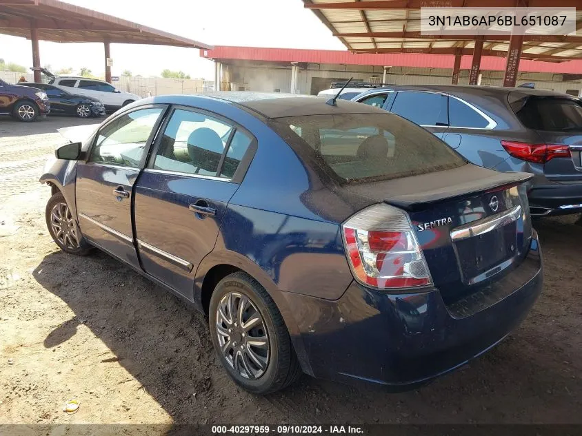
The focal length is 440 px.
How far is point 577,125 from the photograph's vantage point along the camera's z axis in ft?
14.8

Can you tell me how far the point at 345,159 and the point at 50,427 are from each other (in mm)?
2023

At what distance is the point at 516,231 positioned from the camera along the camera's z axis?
236cm

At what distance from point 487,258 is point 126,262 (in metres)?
2.49

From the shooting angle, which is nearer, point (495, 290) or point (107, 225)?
point (495, 290)

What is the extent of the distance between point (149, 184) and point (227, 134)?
682 millimetres

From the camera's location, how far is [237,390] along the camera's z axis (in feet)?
8.23

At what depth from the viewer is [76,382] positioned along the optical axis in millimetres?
2519

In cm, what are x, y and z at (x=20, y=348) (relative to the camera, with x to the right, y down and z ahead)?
(-172, 83, 281)

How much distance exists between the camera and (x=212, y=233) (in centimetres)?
240

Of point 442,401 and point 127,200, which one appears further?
point 127,200

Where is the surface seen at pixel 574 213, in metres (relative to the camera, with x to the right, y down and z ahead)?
(2.82, -0.05, 4.40)

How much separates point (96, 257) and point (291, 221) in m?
2.90

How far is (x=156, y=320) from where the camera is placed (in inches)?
126

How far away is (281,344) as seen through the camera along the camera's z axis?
86.0 inches

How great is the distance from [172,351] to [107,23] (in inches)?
904

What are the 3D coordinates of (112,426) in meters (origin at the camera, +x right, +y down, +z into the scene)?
(-0.90, 1.05, 2.22)

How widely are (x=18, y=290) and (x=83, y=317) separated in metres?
0.78

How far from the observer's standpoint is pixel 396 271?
6.02ft

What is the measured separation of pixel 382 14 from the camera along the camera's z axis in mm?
12447

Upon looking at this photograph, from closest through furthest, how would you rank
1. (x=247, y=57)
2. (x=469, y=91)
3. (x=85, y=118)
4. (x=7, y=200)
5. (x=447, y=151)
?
1. (x=447, y=151)
2. (x=469, y=91)
3. (x=7, y=200)
4. (x=85, y=118)
5. (x=247, y=57)

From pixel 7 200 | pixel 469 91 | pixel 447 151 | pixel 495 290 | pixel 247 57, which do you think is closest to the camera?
pixel 495 290

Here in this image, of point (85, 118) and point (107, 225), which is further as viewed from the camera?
point (85, 118)
